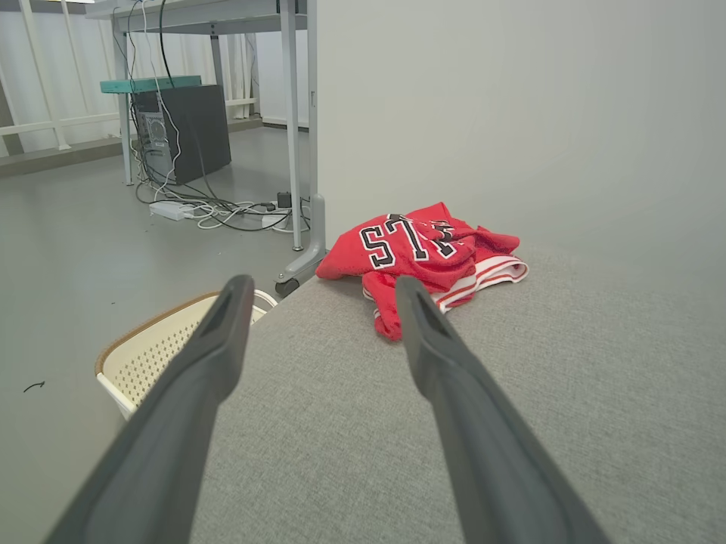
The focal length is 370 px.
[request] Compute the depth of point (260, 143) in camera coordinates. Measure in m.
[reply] 2.781 m
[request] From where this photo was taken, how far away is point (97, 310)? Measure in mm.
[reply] 987 mm
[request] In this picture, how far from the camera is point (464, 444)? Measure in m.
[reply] 0.064 m
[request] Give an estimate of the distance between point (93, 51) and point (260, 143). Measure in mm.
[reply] 1202 mm
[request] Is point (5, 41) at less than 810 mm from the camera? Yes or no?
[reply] no
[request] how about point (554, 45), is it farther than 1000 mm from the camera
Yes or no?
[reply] no
